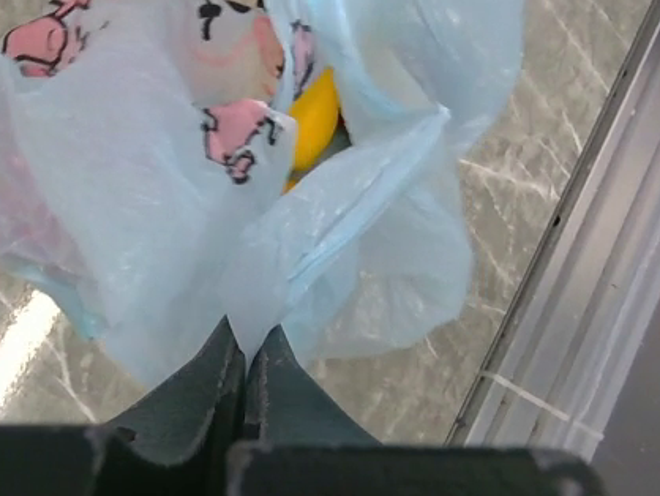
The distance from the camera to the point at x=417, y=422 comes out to 0.39 metres.
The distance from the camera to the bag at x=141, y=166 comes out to 0.19 metres.
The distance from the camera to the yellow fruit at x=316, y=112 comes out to 0.25 metres.
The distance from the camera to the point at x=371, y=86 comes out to 0.26 metres.
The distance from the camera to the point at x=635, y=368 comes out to 0.44 metres.
